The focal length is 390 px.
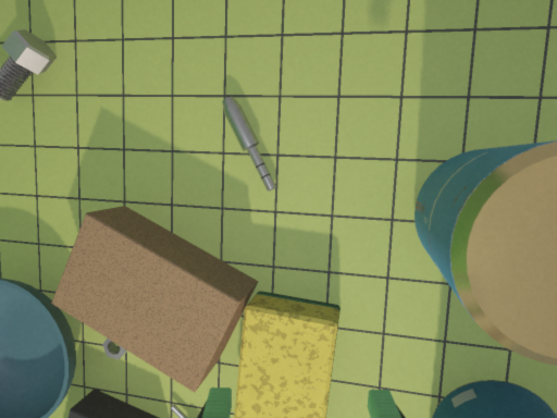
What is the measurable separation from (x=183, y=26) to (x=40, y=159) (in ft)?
0.47

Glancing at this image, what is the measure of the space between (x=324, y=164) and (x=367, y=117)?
1.49 inches

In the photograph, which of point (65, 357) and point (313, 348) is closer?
point (313, 348)

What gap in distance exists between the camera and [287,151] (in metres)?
0.25

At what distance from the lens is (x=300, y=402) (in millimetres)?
232

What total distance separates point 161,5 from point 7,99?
127 mm

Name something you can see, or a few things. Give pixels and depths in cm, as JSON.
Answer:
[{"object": "can", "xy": [498, 241], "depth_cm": 12.5}, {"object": "sponge", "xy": [286, 357], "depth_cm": 23.1}, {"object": "bolt", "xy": [23, 61], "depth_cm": 25.5}, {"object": "bowl", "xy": [33, 353], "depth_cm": 30.4}, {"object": "plug", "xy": [247, 138], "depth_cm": 24.1}, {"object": "box", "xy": [152, 293], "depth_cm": 23.3}]

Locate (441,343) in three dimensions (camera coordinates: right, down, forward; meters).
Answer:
(0.099, 0.082, 0.241)

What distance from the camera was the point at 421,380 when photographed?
9.69 inches

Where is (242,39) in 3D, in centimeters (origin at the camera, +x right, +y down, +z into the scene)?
(-2.3, -10.6, 24.6)

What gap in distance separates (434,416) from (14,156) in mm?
338

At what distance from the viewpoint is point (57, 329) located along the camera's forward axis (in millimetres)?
265

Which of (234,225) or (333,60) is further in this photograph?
(234,225)

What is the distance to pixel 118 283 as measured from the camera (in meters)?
0.24

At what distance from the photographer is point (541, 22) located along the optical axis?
21.0 centimetres

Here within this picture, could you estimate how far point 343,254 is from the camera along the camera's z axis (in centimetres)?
24.8

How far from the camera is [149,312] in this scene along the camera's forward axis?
9.27 inches

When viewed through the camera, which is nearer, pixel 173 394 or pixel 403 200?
pixel 403 200
